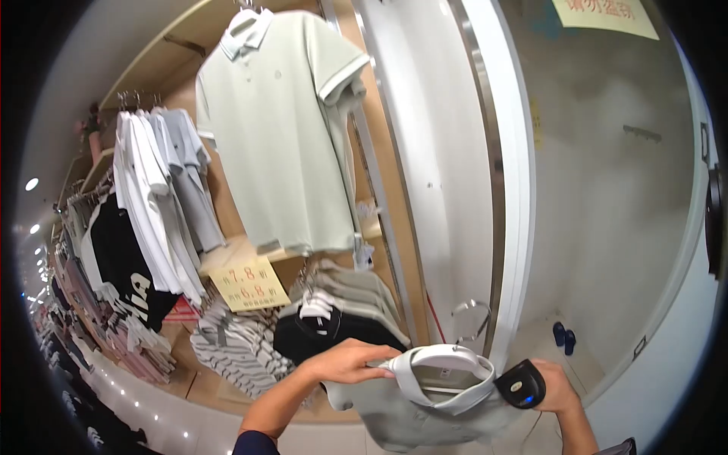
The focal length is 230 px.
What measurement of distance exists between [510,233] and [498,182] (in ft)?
0.497

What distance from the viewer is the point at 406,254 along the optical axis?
1099 mm

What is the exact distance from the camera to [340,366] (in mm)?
311

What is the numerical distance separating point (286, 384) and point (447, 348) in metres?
0.284

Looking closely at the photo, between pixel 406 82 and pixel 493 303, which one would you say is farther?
pixel 406 82

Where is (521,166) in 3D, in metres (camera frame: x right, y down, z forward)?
(0.363, -0.133, 0.462)

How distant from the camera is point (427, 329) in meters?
1.331

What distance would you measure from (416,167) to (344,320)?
2.414 ft

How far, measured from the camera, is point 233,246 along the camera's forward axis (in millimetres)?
875

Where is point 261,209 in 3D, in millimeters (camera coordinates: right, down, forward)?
(-319, -36, 622)

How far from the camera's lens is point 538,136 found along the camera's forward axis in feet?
3.279

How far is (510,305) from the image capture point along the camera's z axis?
0.656m

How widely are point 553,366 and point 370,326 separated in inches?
25.55

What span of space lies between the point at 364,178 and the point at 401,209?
0.669ft

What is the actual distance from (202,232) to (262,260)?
1.405 ft

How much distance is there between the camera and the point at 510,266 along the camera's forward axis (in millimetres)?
610

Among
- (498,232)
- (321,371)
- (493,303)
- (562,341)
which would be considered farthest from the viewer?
(562,341)

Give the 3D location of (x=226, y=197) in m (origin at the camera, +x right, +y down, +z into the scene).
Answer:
(-0.696, -0.120, 0.956)

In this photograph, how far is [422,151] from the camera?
1.006 m

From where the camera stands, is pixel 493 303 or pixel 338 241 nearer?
pixel 338 241

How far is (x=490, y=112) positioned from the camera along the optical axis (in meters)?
0.464

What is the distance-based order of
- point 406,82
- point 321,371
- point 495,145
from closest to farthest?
1. point 321,371
2. point 495,145
3. point 406,82

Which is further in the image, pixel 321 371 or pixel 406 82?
pixel 406 82
